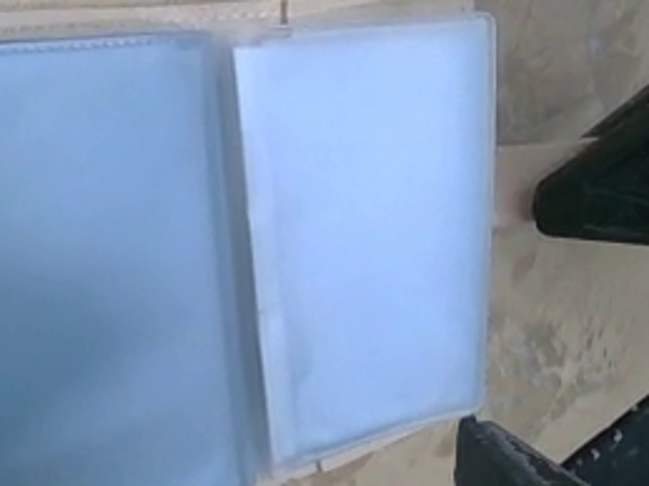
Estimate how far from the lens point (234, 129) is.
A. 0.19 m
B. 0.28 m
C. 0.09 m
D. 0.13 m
A
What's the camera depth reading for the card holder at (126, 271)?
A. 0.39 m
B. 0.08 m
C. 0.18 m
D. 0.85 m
C
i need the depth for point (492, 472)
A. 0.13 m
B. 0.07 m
A
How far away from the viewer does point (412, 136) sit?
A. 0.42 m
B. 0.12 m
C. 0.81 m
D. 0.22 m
D
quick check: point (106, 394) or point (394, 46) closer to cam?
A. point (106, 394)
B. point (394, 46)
A
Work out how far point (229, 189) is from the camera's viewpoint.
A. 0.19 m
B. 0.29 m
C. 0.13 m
A
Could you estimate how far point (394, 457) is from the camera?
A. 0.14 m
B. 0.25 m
B
